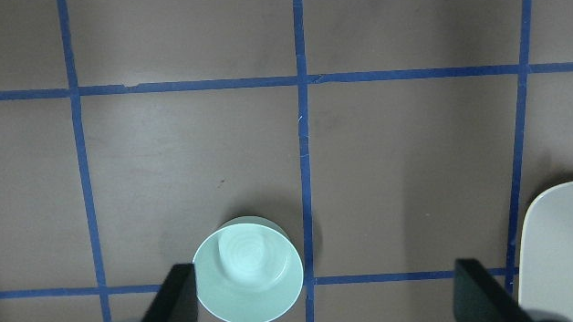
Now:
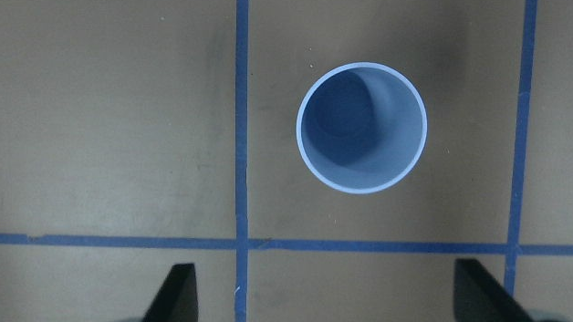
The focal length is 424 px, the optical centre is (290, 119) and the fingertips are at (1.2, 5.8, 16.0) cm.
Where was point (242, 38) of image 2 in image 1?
out of view
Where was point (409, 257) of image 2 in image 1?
[439, 81]
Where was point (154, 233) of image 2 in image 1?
[230, 76]
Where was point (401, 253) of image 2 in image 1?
[433, 78]
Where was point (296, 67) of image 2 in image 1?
out of view
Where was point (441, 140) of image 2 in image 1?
out of view
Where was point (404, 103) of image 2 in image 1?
out of view
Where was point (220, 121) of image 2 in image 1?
out of view
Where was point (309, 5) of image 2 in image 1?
out of view
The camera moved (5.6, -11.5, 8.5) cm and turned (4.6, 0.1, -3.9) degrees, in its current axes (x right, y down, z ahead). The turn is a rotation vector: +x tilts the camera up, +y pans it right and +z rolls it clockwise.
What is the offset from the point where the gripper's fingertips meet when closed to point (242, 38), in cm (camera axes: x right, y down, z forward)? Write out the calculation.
Match in image 1: out of view, so can't triangulate
Depth ≈ 35.0 cm
Right of the camera = (x - centre x) · depth / focal length = (242 - 290) · 35.0 / 424 = -4.0 cm
Down from the camera = (y - centre y) · depth / focal length = (38 - 119) · 35.0 / 424 = -6.7 cm
From the fingertips = (right, down, depth) - fingertips = (-4.0, -6.7, 35.0) - (1.2, 5.8, 16.0) = (-5.2, -12.5, 19.0) cm
If I closed now, would that point be between the fingertips? no
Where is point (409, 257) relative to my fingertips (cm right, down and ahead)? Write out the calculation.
Match in image 1: (439, 81)
Lens distortion: small
Without the rotation = (439, 81) rotated by (-4.6, -0.1, 3.9) degrees = (439, 125)
Disparity in y = 125 - 257 = -132 px
Pixels from centre = 125 - 119 = 6 px
Depth = (focal length · move down - pixels from centre · move ahead) / disparity = (424 · (-11.5) - 6 · 8.5) / (-132) = (-4876 - 51) / (-132) = -4927 / (-132) = 37.3 cm
Right of the camera = (x - centre x) · depth / focal length = (409 - 290) · 37.3 / 424 = 10.5 cm
Down from the camera = (y - centre y) · depth / focal length = (257 - 119) · 37.3 / 424 = 12.1 cm
From the fingertips = (right, down, depth) - fingertips = (10.5, 12.1, 37.3) - (1.2, 5.8, 16.0) = (9.3, 6.3, 21.3) cm
If I closed now, would that point be between the fingertips? no
